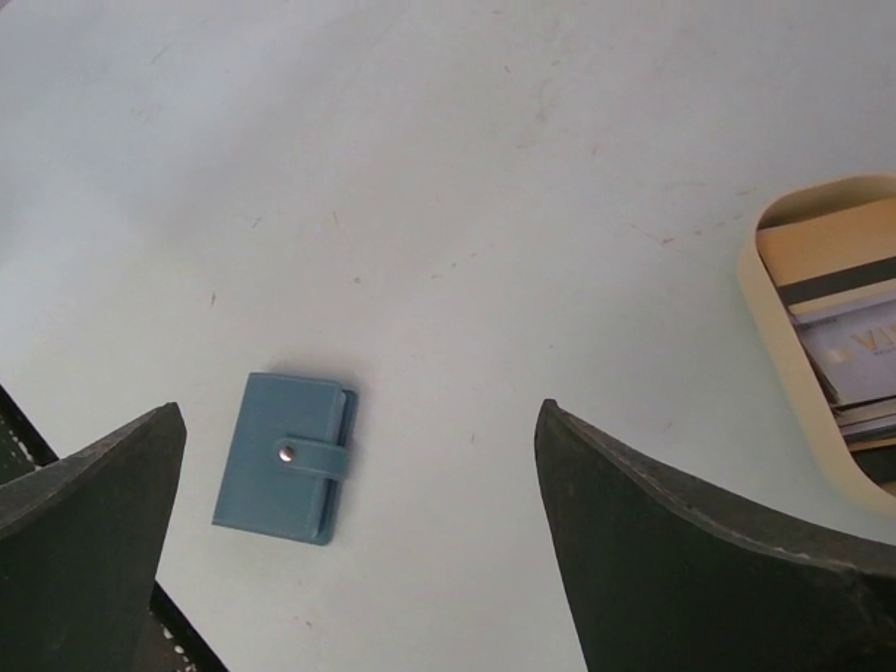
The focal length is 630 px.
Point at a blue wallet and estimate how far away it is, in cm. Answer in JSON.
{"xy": [288, 463], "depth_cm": 39.6}
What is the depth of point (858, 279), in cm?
34.4
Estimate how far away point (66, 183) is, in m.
0.576
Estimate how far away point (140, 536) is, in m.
0.120
